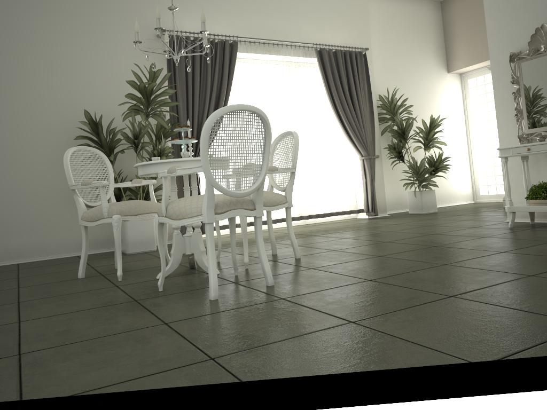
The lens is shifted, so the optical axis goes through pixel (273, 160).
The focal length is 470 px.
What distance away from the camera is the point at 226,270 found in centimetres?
349

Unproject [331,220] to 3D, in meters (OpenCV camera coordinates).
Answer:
(0.91, 0.94, 7.34)

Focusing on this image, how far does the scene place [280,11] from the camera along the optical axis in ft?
22.8

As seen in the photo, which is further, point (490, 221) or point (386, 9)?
point (386, 9)

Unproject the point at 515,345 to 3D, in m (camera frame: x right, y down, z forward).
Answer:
(0.79, 0.60, 1.53)

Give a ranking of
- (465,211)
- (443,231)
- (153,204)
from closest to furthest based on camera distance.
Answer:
(153,204) → (443,231) → (465,211)

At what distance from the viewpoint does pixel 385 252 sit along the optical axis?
146 inches

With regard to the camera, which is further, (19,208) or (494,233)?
(19,208)

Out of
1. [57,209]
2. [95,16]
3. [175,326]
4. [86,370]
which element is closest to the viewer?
[86,370]

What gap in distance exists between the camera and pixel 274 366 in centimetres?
152

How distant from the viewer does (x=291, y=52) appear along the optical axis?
6876mm

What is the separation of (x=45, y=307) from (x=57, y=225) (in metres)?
2.79

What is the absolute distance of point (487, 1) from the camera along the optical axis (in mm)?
5385

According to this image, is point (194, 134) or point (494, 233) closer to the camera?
point (494, 233)

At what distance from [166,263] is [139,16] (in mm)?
3353

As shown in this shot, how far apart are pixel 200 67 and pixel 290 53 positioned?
1467mm

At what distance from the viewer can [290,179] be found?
3860 millimetres

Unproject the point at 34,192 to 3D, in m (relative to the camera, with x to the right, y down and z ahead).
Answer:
(-2.63, 0.35, 5.20)

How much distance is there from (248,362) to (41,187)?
14.6 ft

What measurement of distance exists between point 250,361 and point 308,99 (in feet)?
18.4

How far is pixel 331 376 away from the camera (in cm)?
166

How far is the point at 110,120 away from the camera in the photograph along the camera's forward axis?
18.5ft

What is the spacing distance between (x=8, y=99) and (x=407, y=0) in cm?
678
